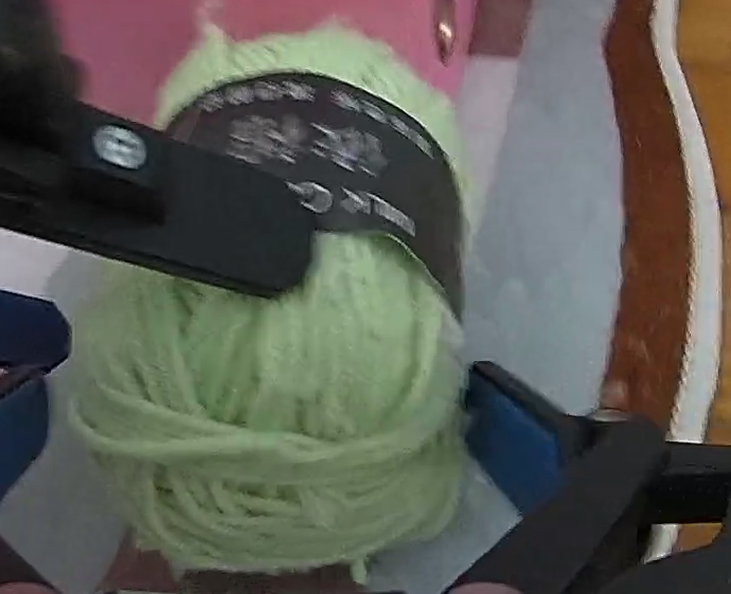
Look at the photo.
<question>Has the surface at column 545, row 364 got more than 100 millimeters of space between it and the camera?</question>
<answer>Yes</answer>
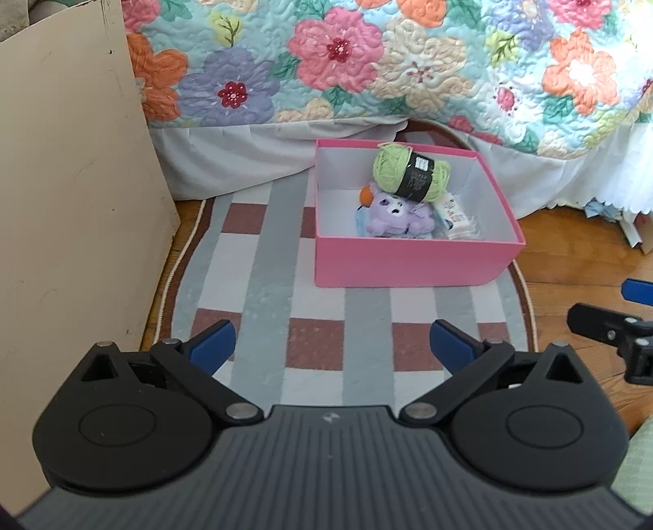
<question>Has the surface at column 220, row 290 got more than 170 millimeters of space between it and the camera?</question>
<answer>Yes</answer>
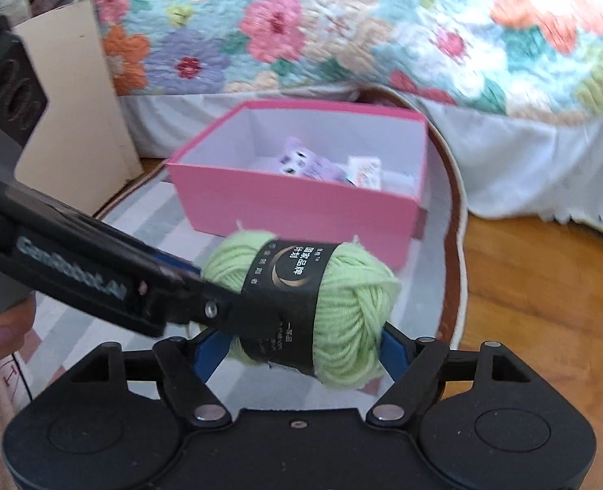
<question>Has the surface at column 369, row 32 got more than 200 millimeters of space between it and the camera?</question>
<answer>Yes</answer>
